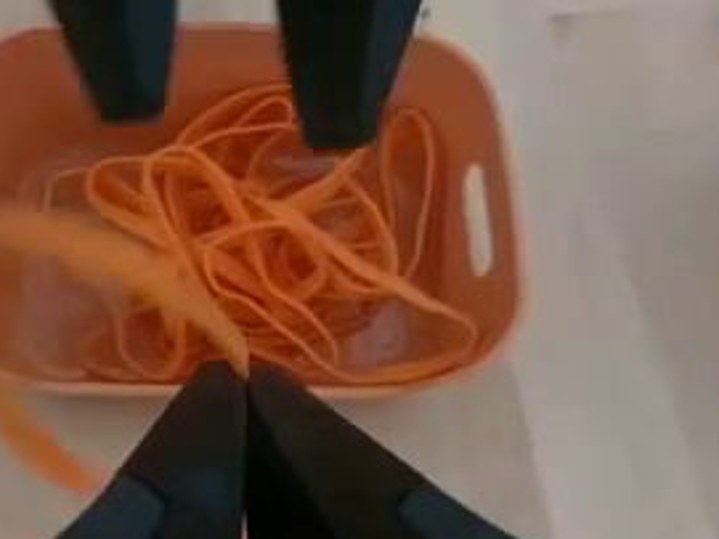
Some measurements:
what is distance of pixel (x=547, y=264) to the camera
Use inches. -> 11.9 in or so.
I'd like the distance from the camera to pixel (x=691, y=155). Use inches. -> 13.0 in or so.
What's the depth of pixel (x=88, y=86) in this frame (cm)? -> Around 10.3 cm.
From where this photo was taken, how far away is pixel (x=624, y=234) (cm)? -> Around 31.2 cm.
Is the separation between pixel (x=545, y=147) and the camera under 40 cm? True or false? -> True.
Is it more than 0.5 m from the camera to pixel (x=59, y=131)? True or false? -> False.
